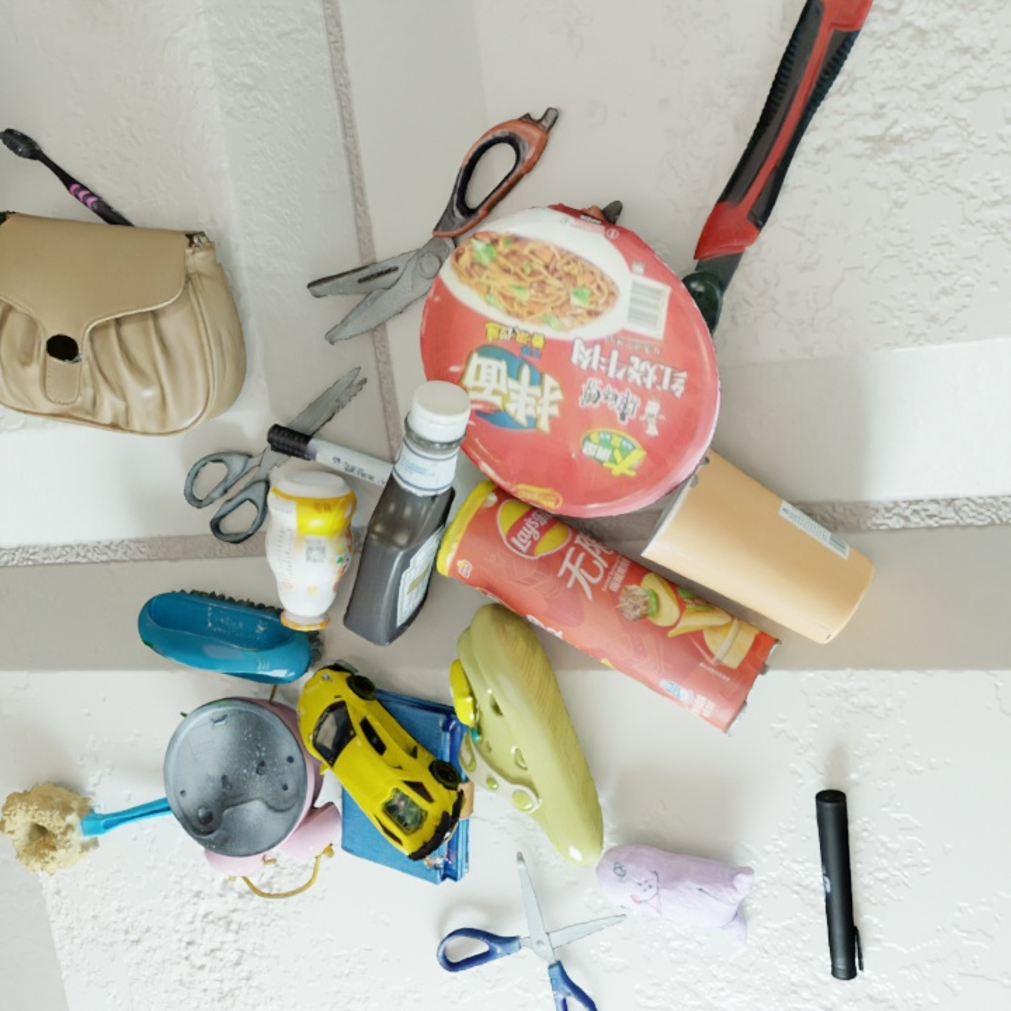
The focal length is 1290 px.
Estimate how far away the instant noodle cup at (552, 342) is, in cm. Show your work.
Opposite edges: (570, 207), (570, 518)
Physical size parallel to the image plane ~ 18.9 cm
Size in the image = 518 - 207 = 311 px
Depth = focal length * physical size / size in the image = 1290 * 18.9 / 311 = 78.4 cm
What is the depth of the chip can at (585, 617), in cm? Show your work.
Opposite edges: (451, 520), (752, 689)
Physical size parallel to the image plane ~ 22.2 cm
Size in the image = sqrt((752 - 451)**2 + (689 - 520)**2) = 345 px
Depth = focal length * physical size / size in the image = 1290 * 22.2 / 345 = 83.0 cm
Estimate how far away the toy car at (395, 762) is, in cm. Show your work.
Opposite edges: (305, 682), (453, 831)
Physical size parallel to the image plane ~ 14.8 cm
Size in the image = sqrt((453 - 305)**2 + (831 - 682)**2) = 210 px
Depth = focal length * physical size / size in the image = 1290 * 14.8 / 210 = 90.9 cm
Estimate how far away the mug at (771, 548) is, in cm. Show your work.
Opposite edges: (673, 503), (852, 617)
Physical size parallel to the image plane ~ 12.9 cm
Size in the image = sqrt((852 - 673)**2 + (617 - 503)**2) = 212 px
Depth = focal length * physical size / size in the image = 1290 * 12.9 / 212 = 78.5 cm
